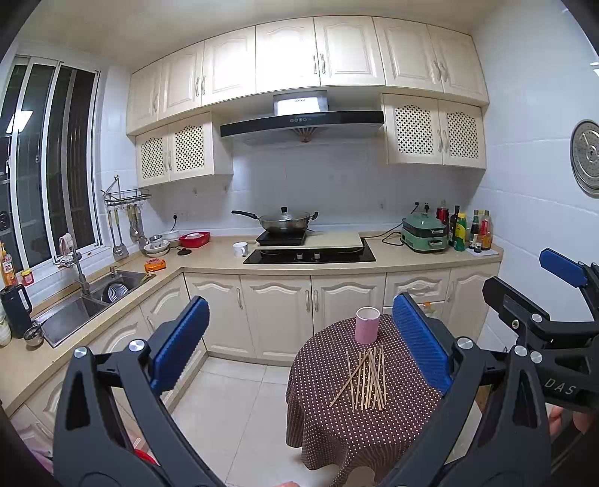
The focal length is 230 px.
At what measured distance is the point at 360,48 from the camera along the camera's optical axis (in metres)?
0.992

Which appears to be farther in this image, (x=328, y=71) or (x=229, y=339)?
(x=229, y=339)

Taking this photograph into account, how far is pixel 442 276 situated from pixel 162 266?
1663 mm

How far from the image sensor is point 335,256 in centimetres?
132.9

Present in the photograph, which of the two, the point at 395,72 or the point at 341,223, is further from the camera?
the point at 341,223

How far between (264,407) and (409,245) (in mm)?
1338

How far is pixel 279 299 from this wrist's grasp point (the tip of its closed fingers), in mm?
1189

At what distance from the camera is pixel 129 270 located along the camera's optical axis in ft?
3.899

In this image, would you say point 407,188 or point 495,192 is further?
point 407,188

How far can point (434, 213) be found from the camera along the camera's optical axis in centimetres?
156.1

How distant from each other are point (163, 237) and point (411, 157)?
193.6cm

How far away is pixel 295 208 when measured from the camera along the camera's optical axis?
1708 millimetres

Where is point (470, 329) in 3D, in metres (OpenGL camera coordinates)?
(1.163, -0.677, -1.165)

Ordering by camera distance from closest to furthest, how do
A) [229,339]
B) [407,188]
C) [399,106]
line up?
[399,106]
[229,339]
[407,188]

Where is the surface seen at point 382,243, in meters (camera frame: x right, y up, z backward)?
(0.551, -0.083, -1.496)

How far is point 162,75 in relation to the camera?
1.158 metres

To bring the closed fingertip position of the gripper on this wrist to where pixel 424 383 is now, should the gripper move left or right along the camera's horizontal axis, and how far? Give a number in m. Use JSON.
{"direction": "right", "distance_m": 0.350}

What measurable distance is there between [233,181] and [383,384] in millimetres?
1643

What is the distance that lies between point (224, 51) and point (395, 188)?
1.524 m

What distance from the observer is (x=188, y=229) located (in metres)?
1.873

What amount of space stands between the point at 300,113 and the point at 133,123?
1.309m

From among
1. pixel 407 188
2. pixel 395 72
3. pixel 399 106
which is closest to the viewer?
pixel 395 72

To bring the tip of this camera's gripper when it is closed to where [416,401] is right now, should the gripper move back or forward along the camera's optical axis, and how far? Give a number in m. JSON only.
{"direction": "forward", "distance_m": 0.296}

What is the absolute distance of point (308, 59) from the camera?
1049mm

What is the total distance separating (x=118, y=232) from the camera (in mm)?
1296

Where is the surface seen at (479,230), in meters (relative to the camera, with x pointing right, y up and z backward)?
(1.144, 0.003, -1.162)

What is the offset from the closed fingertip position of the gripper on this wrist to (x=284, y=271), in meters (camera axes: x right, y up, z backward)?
(-0.085, -0.178, -1.075)
